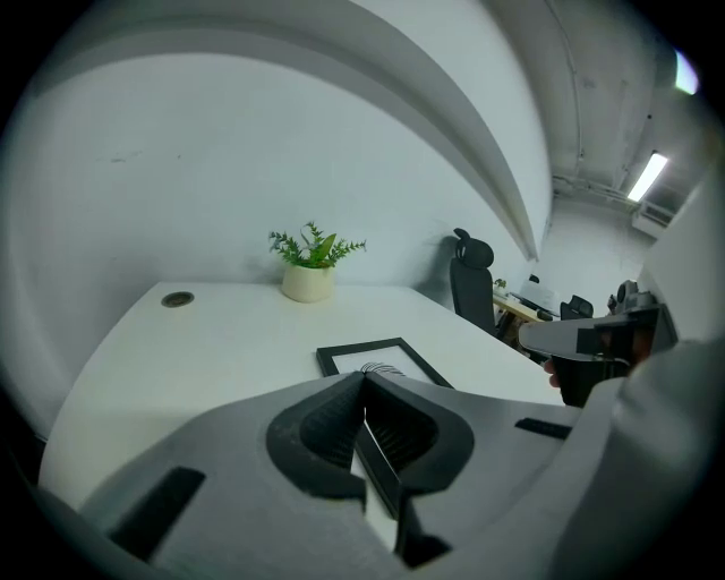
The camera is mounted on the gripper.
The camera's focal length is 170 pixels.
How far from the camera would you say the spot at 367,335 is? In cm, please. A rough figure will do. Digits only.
31
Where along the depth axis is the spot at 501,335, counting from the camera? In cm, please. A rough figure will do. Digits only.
126
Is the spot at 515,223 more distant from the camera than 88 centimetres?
yep
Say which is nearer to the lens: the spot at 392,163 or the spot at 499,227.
spot at 392,163
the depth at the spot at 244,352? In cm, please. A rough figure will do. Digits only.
20
